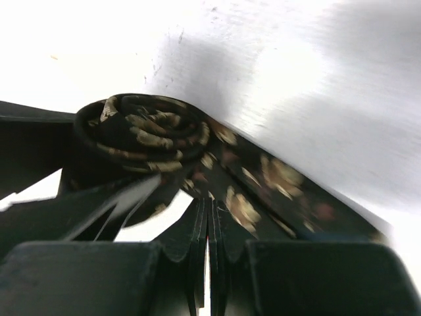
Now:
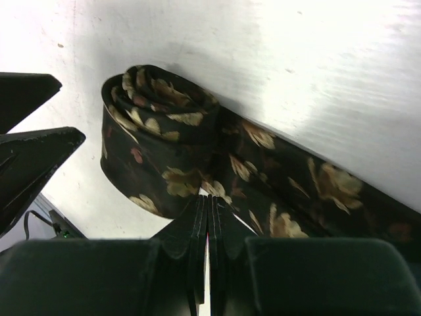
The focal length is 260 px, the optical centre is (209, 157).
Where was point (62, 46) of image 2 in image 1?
[56, 58]
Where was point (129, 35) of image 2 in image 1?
[179, 84]
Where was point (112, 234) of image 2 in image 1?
hidden
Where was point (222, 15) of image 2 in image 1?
[310, 107]
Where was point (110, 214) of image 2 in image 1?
hidden
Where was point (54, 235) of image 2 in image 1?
out of view
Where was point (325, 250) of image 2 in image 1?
on the gripper
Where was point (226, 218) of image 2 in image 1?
on the gripper
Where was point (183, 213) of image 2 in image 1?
on the gripper
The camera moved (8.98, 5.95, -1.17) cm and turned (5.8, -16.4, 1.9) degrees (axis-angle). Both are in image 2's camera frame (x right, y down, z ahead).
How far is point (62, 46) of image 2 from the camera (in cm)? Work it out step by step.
Same point in image 1: (56, 58)
Lens distortion: small
Corrected for the turn = (56, 58) rotated by (-5.8, 16.4, -1.9) degrees = (144, 100)
Shift in x = 144 - 62 = 82 px
Pixels from centre = 144 - 209 = -65 px
Depth = (focal length · move right - pixels from centre · move ahead) / shift = (260 · 8.98 - (-65) · (-1.17)) / 82 = (2334.8 - 76.05) / 82 = 2258.75 / 82 = 27.5 cm
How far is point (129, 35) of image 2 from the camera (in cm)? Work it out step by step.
Same point in image 1: (179, 84)
Lens distortion: small
Corrected for the turn = (179, 84) rotated by (-5.8, 16.4, -1.9) degrees = (252, 111)
Shift in x = 252 - 129 = 123 px
Pixels from centre = 252 - 209 = 43 px
Depth = (focal length · move right - pixels from centre · move ahead) / shift = (260 · 8.98 - 43 · (-1.17)) / 123 = (2334.8 - (-50.31)) / 123 = 2385.11 / 123 = 19.4 cm
